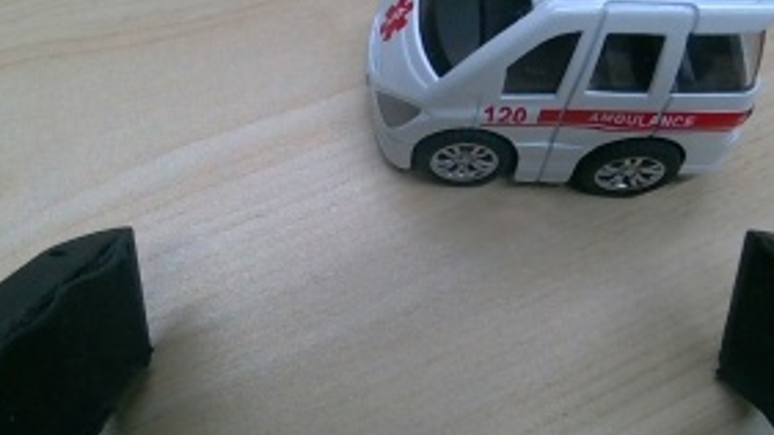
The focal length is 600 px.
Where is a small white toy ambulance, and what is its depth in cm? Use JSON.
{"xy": [577, 15], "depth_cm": 7.9}
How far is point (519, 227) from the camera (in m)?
0.107
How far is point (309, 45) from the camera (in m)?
0.126
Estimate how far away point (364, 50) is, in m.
0.125
